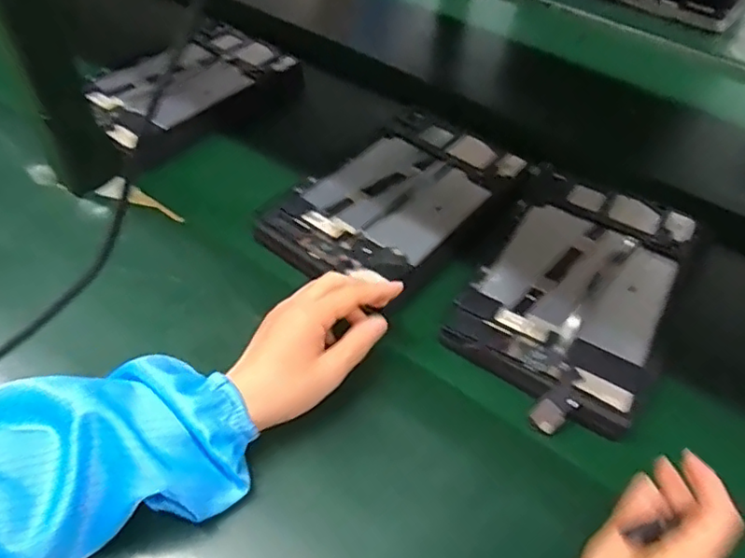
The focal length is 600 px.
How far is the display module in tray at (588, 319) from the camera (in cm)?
50.0
